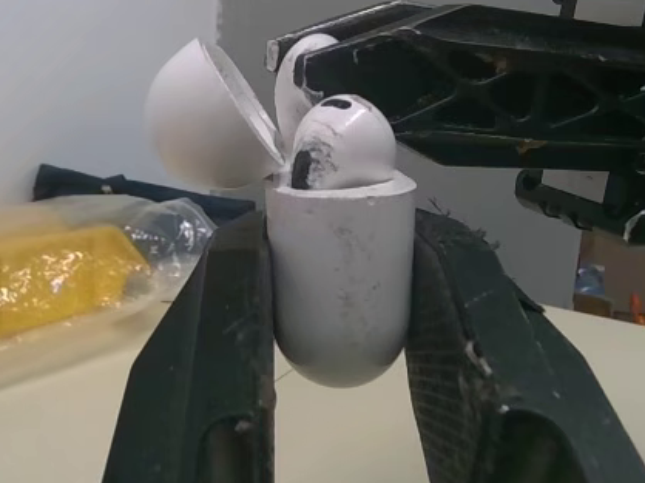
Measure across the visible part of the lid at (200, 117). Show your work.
Real size: about 2.2 cm
Edges: (164, 65), (247, 184)
Size in the image = sqrt((247 - 164)^2 + (184 - 65)^2) = 145 px
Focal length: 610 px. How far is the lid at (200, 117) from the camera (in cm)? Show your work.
Distance = focal length * real size / size in the image = 610 * 2.2 / 145 = 9.3 cm
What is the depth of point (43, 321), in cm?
43.1
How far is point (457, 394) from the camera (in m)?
0.065
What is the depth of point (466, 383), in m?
0.063
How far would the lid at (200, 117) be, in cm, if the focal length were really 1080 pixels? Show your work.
Distance = focal length * real size / size in the image = 1080 * 2.2 / 145 = 16.4 cm
